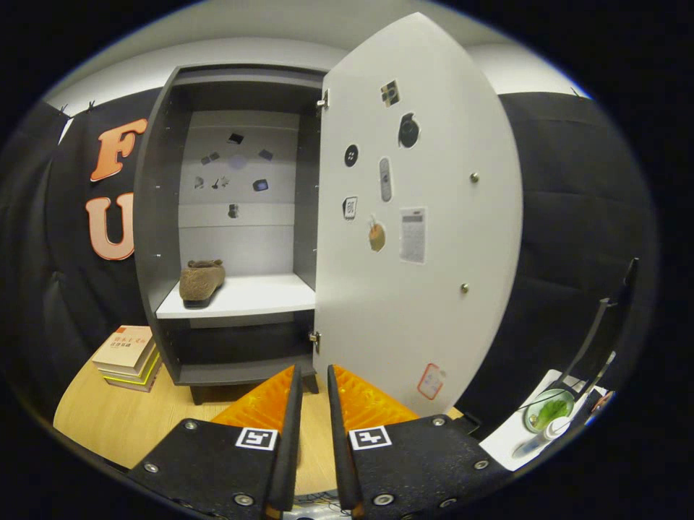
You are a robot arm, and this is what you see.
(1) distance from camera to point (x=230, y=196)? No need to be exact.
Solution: 587 mm
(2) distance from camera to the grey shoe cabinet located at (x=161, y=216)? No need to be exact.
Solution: 384 mm
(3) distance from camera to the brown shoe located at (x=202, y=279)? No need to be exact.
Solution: 367 mm
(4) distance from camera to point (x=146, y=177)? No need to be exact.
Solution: 281 mm
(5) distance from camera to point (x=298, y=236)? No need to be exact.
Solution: 647 mm
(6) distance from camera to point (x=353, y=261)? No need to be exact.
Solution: 327 mm
